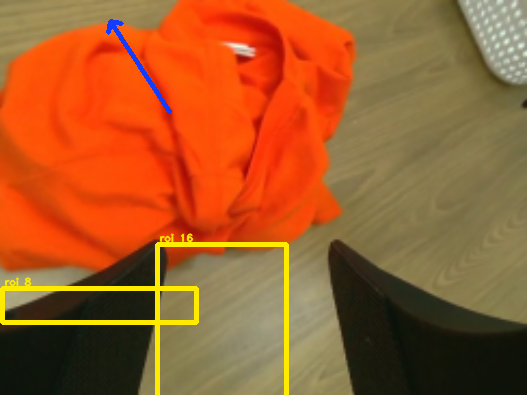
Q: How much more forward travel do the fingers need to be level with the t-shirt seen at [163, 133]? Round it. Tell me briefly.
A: Roughly 10 cm ahead of the tips.
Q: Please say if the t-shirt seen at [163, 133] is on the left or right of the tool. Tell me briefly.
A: My answer: left.
